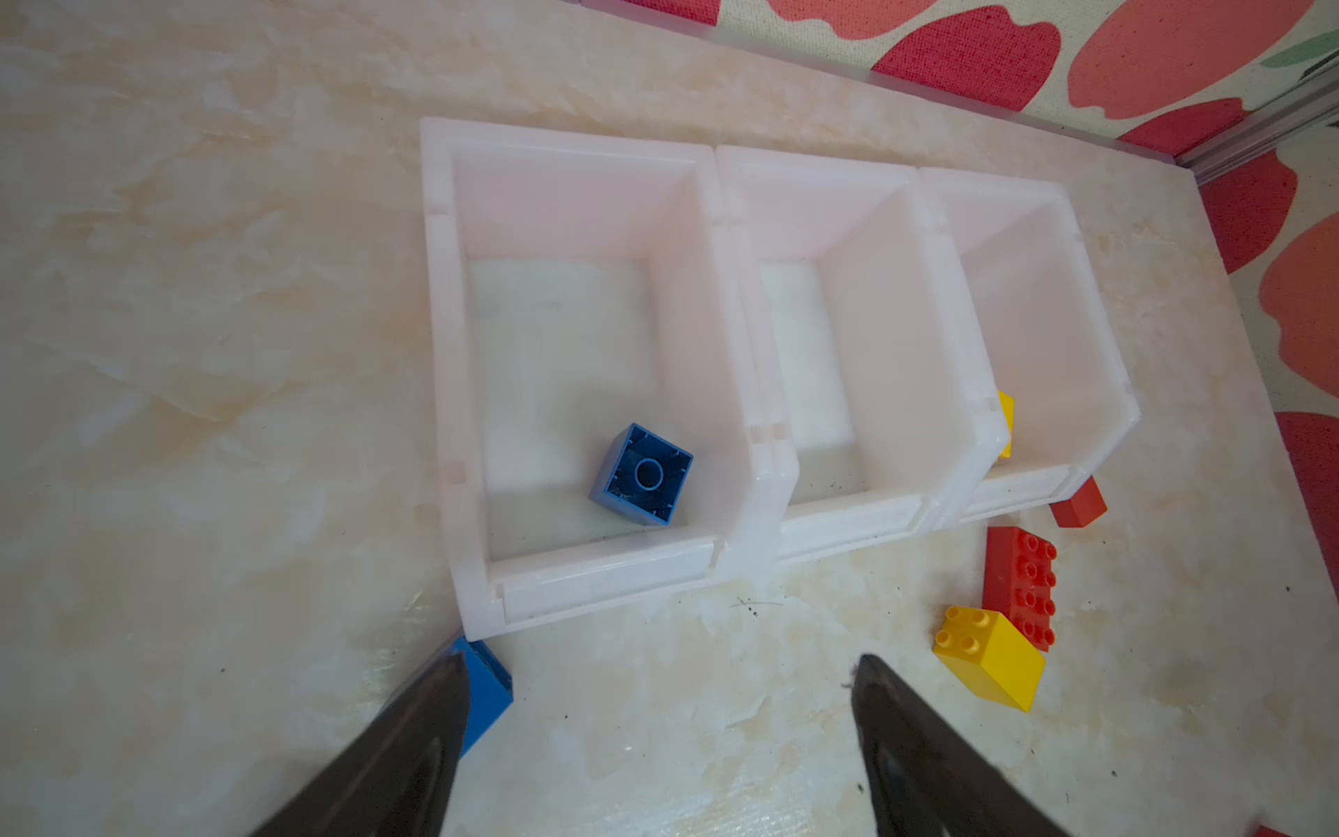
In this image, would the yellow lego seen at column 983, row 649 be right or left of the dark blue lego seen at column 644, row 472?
right

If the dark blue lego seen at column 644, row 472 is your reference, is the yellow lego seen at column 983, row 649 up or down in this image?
down

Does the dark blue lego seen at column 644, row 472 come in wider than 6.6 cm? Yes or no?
no

